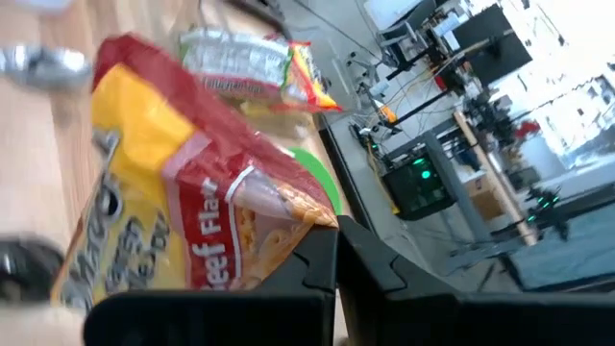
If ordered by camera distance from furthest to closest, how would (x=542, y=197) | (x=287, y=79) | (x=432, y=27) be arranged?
(x=432, y=27)
(x=542, y=197)
(x=287, y=79)

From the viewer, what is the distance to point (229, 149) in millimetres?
95

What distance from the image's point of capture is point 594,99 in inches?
127.68

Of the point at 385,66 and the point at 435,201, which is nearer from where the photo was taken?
the point at 435,201

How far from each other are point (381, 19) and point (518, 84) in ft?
6.10

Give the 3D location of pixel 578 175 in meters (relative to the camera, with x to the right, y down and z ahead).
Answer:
(3.021, 0.014, 3.444)

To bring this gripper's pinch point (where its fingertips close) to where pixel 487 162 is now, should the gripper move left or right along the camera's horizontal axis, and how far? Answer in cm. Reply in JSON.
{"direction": "right", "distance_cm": 158.0}

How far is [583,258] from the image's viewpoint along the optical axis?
4292mm

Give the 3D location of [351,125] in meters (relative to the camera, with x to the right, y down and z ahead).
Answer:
(0.439, -0.494, 3.168)

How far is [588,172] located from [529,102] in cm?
99.5

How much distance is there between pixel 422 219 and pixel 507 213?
781 millimetres

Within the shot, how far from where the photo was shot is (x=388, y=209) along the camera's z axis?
2895mm

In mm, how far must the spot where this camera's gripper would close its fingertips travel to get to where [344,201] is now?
432

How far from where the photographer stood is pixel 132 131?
0.09m

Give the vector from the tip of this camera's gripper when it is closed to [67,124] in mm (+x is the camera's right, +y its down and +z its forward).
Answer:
(-211, -60, 148)

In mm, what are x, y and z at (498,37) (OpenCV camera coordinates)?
(1742, -1246, 2830)

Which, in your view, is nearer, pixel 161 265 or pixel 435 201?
pixel 161 265

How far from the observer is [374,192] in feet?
9.30

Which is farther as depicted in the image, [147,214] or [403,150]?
[403,150]

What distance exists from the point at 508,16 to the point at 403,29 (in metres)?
1.05

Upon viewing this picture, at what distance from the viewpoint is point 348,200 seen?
547 millimetres

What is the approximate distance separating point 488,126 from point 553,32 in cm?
139.4

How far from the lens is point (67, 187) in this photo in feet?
0.77

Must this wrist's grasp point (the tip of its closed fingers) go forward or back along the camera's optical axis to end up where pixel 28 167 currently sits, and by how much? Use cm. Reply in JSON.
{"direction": "forward", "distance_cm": 11.4}

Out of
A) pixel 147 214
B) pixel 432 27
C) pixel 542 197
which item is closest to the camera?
pixel 147 214

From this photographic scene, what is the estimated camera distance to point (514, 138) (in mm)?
3174

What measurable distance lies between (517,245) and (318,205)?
3208mm
